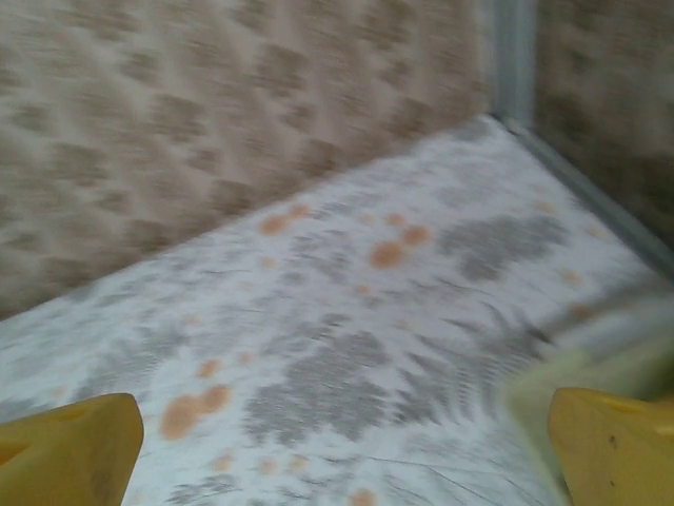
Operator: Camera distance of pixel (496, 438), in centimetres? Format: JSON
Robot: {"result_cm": 32.2}
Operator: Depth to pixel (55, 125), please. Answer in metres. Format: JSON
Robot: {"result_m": 0.479}
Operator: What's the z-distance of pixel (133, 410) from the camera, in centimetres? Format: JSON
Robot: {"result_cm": 9.1}
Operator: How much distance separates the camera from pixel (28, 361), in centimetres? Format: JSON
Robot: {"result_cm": 55.2}
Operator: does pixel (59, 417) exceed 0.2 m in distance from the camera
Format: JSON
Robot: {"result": false}
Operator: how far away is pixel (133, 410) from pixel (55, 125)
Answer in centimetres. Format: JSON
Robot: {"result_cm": 51.8}
